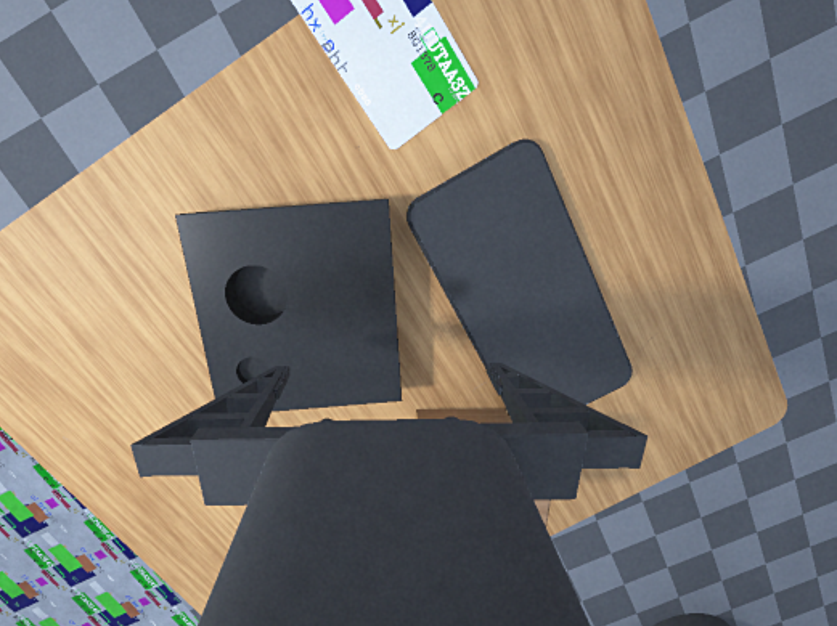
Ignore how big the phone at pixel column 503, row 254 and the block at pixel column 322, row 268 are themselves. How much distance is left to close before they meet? 10 millimetres
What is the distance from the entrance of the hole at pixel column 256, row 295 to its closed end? 15 millimetres
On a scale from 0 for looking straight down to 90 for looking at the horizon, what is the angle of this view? 19 deg
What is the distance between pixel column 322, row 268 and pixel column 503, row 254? 97 millimetres
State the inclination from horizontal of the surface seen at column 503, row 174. 0 deg
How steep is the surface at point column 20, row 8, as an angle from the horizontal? 0 deg
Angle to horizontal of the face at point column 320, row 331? 0 deg
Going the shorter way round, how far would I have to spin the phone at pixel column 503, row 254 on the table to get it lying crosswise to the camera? 62 deg
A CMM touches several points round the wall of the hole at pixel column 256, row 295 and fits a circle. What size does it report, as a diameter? 32 millimetres
